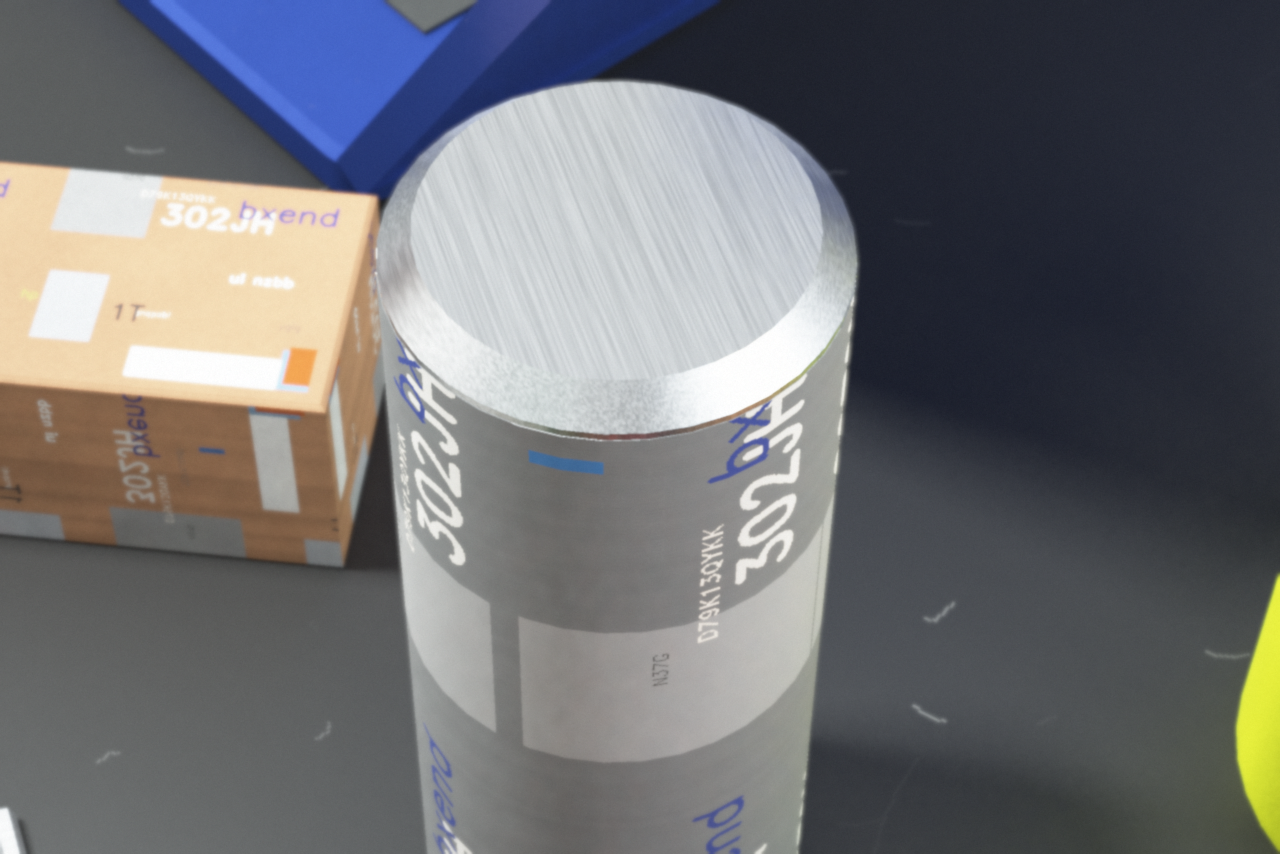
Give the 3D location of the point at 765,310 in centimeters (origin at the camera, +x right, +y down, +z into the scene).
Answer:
(1.3, -1.2, 30.3)

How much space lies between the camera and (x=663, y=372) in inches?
11.71

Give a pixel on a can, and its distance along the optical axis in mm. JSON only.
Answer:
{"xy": [614, 468], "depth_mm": 301}

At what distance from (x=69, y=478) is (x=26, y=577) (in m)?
0.02

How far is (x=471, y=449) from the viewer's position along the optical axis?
30.7 centimetres

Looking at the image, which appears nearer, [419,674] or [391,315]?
[391,315]

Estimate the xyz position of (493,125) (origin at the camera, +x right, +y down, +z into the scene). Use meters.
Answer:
(-0.016, -0.034, 0.320)

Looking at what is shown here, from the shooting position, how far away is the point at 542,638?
0.33 metres

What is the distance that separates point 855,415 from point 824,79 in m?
0.08

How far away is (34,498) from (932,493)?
14.2 cm

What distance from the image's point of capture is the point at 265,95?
500 mm

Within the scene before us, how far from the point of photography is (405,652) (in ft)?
1.44

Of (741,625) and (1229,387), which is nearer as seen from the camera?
(741,625)

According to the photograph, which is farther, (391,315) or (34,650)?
(34,650)

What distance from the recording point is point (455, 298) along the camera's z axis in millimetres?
304

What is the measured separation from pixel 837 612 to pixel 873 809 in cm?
3.6

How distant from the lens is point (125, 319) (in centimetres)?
42.8

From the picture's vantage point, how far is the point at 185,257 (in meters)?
0.44
